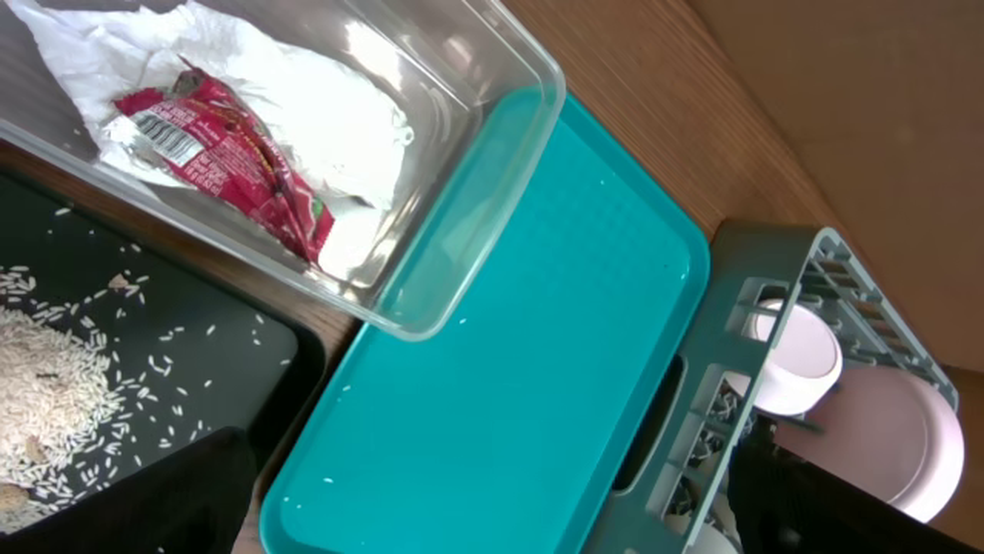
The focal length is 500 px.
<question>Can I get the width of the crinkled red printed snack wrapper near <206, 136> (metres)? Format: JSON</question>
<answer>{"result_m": 0.049}</answer>
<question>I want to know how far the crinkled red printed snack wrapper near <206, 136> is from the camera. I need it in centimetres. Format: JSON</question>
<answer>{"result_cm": 25.2}</answer>
